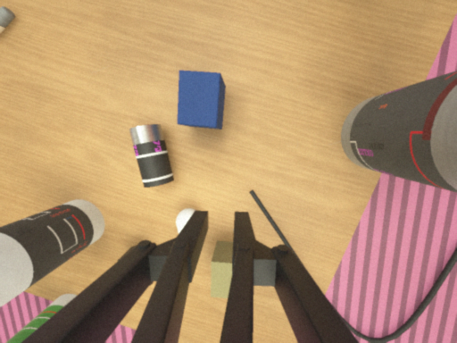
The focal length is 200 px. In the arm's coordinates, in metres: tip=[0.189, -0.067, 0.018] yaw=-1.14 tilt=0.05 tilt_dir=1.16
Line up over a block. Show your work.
Block: at (201, 99)
Spot straight below the gripper: (229, 191)
Offset right in the picture ~ -0.018 m
Offset up in the picture ~ 0.076 m
Picture right, in the arm's axes = (cos(yaw), sin(yaw)) = (cos(-1.14), sin(-1.14)) = (0.418, -0.909)
Picture up, in the arm's axes = (-sin(yaw), cos(yaw)) = (0.909, 0.418)
Move = offset right * picture right + offset up * picture up = -0.018 * (0.418, -0.909) + 0.076 * (0.909, 0.418) = (0.062, 0.048) m
New position = tip + move = (0.189, -0.067) + (0.062, 0.048) = (0.251, -0.019) m
Distance to move = sqrt(0.062**2 + 0.048**2) = 0.078 m
Lined up to begin with (within 0.02 m)? 0.078 >= 0.02, so no
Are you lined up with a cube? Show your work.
Cube: at (221, 269)
Spot straight below the gripper: (229, 191)
Offset right in the picture ~ -0.004 m
Offset up in the picture ~ -0.057 m
Picture right, in the arm's axes = (cos(yaw), sin(yaw)) = (cos(-1.14), sin(-1.14)) = (0.418, -0.909)
Picture up, in the arm's axes = (-sin(yaw), cos(yaw)) = (0.909, 0.418)
Move = offset right * picture right + offset up * picture up = -0.004 * (0.418, -0.909) + (-0.057) * (0.909, 0.418) = (-0.053, -0.020) m
New position = tip + move = (0.189, -0.067) + (-0.053, -0.020) = (0.136, -0.087) m
Distance to move = sqrt((-0.053)**2 + (-0.020)**2) = 0.057 m
Lined up (within 0.02 m)? 0.057 >= 0.02, so no
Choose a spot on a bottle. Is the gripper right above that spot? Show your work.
Bottle: at (45, 244)
Spot straight below the gripper: (229, 191)
Offset right in the picture ~ -0.130 m
Offset up in the picture ~ -0.027 m
Picture right, in the arm's axes = (cos(yaw), sin(yaw)) = (cos(-1.14), sin(-1.14)) = (0.418, -0.909)
Picture up, in the arm's axes = (-sin(yaw), cos(yaw)) = (0.909, 0.418)
Move = offset right * picture right + offset up * picture up = -0.130 * (0.418, -0.909) + (-0.027) * (0.909, 0.418) = (-0.079, 0.107) m
New position = tip + move = (0.189, -0.067) + (-0.079, 0.107) = (0.110, 0.040) m
Distance to move = sqrt((-0.079)**2 + 0.107**2) = 0.133 m
Lined up (within 0.02 m)? 0.133 >= 0.02, so no
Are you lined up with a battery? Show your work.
Battery: at (152, 154)
Spot straight below the gripper: (229, 191)
Offset right in the picture ~ -0.062 m
Offset up in the picture ~ 0.036 m
Picture right, in the arm's axes = (cos(yaw), sin(yaw)) = (cos(-1.14), sin(-1.14)) = (0.418, -0.909)
Picture up, in the arm's axes = (-sin(yaw), cos(yaw)) = (0.909, 0.418)
Move = offset right * picture right + offset up * picture up = -0.062 * (0.418, -0.909) + 0.036 * (0.909, 0.418) = (0.007, 0.071) m
New position = tip + move = (0.189, -0.067) + (0.007, 0.071) = (0.196, 0.004) m
Distance to move = sqrt(0.007**2 + 0.071**2) = 0.071 m
Lined up (within 0.02 m)? 0.071 >= 0.02, so no
